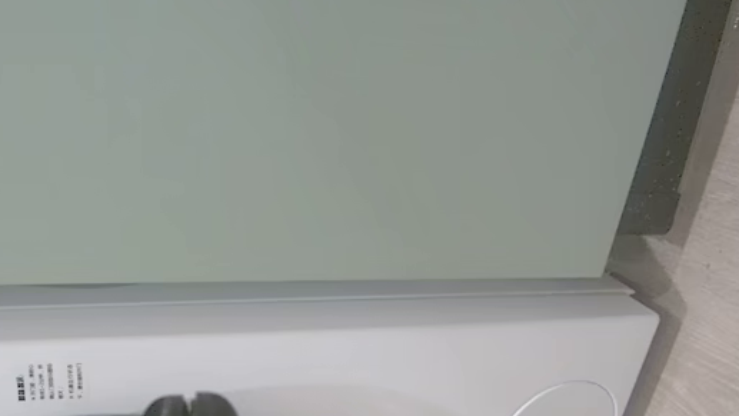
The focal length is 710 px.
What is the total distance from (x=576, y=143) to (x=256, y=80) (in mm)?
242

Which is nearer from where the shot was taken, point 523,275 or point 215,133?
point 215,133

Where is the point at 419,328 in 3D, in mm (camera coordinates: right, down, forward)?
(39, 92, 558)

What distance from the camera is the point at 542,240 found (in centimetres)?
59.1

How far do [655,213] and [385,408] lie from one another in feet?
0.913

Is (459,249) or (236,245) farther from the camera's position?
(459,249)

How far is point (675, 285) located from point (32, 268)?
542 millimetres

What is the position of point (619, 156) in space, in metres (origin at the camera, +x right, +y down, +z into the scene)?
(0.178, -0.033, 0.593)

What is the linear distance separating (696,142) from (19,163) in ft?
1.778

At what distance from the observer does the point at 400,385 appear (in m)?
0.567

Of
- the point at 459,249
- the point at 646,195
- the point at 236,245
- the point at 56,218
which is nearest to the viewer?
the point at 56,218

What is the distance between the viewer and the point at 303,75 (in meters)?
0.485

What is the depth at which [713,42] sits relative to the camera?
2.117ft

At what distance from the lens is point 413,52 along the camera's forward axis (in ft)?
1.672

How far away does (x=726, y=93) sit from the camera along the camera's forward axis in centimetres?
65.6

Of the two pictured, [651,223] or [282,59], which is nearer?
[282,59]

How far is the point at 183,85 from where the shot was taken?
17.95 inches

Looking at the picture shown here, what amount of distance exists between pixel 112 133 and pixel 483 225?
0.922 ft

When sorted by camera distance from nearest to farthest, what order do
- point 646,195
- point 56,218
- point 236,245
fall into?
point 56,218 → point 236,245 → point 646,195

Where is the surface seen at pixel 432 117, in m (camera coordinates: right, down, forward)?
(0.040, -0.059, 0.527)

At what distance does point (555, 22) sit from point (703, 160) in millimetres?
215

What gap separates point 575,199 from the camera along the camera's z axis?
589mm

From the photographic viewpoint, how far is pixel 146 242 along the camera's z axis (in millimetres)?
472
